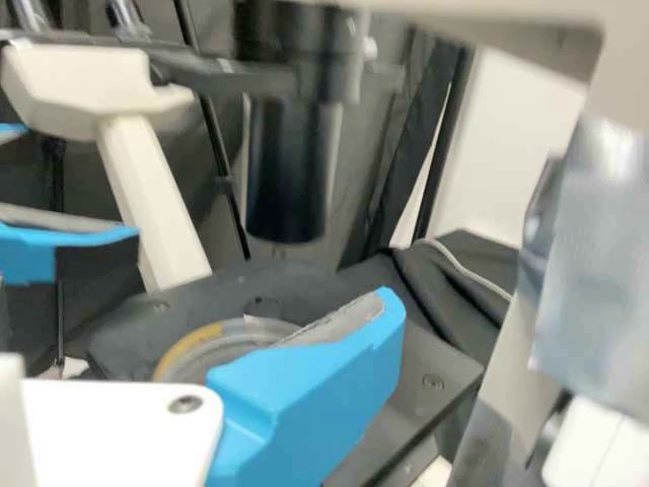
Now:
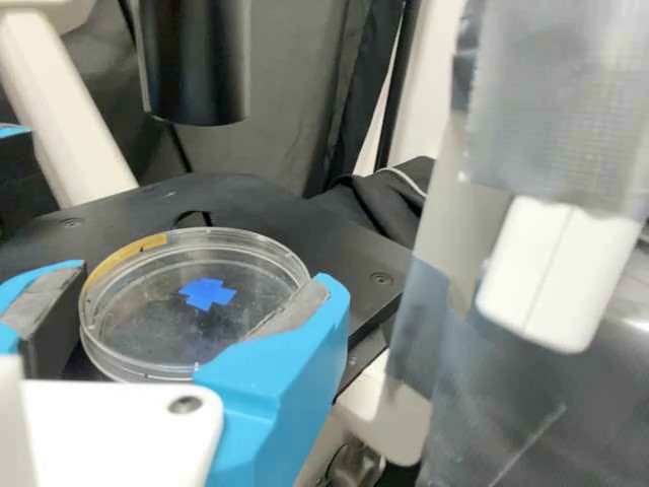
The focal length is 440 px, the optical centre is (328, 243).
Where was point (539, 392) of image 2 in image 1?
out of view
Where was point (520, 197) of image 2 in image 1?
[582, 396]
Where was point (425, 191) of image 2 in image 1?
[465, 266]
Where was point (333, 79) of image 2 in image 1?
[378, 152]
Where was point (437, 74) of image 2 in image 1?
[479, 153]
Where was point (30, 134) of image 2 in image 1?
[138, 237]
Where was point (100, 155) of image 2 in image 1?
[183, 242]
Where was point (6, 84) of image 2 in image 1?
[111, 178]
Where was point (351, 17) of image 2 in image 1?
[398, 99]
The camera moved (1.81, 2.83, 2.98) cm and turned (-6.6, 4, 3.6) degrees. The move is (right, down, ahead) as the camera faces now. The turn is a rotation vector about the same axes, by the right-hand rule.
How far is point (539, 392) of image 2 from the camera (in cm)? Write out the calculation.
Match in image 1: out of view, so can't triangulate
Depth by eye: about 10.6 cm
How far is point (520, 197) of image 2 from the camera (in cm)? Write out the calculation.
Match in image 1: (582, 396)
Lens distortion: small
Without the rotation = (582, 396) rotated by (6.6, -4, -3.6) degrees = (543, 323)
Shift in y = 323 - 197 = 126 px
Pixels from centre = 323 - 243 = 80 px
Depth = (focal length * move down - pixels from centre * move ahead) / shift = (440 * 2.83 - 80 * 2.98) / 126 = (1245.2 - 238.4) / 126 = 1006.8 / 126 = 8.0 cm
